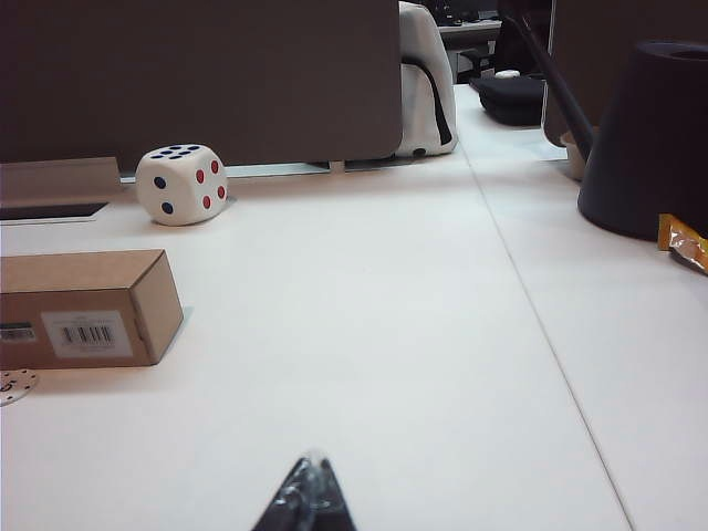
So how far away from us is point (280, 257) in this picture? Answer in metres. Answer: about 0.532m
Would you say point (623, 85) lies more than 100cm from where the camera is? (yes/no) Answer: no
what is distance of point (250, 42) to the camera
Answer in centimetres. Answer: about 67.9cm
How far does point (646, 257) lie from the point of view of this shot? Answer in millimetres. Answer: about 479mm
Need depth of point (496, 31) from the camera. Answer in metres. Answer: about 3.425m
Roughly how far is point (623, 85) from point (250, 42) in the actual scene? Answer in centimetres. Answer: about 46.2cm
